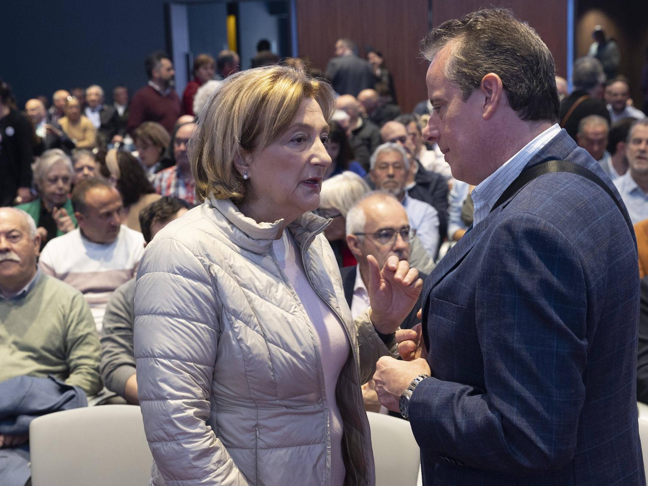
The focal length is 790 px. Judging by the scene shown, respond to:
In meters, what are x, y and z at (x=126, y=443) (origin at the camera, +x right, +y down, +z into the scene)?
(-0.57, 0.57, 2.23)

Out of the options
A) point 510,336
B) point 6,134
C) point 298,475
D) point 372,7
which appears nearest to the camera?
point 510,336

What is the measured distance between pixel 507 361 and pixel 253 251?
58cm

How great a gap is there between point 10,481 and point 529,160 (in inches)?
83.7

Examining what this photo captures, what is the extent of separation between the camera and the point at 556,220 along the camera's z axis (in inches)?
45.0

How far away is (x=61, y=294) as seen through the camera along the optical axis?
3084mm

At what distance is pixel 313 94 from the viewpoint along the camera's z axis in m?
1.59

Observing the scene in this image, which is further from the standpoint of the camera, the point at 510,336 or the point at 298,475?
the point at 298,475

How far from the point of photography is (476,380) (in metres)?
1.25

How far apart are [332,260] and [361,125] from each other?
5.45 m

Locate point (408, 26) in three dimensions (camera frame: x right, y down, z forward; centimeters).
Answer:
(138, -356, 1311)

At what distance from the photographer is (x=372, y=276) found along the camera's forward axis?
1733 mm

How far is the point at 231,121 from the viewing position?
1530 millimetres

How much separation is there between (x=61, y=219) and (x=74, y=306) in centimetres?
170

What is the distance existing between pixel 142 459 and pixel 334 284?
3.01 feet

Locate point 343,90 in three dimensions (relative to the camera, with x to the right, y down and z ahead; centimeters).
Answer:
(23, -182, 951)

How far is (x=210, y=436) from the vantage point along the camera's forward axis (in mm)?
1399

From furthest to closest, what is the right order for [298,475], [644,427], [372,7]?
[372,7]
[644,427]
[298,475]

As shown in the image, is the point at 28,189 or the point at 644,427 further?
the point at 28,189

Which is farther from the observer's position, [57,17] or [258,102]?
[57,17]

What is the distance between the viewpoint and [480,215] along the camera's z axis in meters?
1.37

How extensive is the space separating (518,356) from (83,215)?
305cm

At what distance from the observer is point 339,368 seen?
1640 mm
